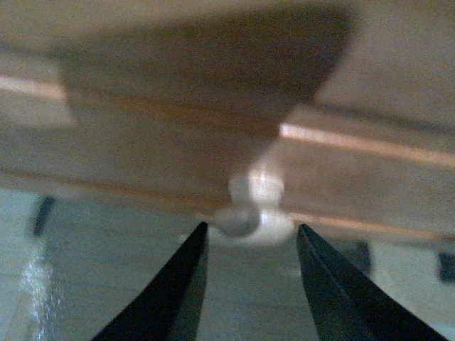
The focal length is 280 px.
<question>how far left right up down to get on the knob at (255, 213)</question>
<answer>right 0.000 m, up 0.013 m</answer>
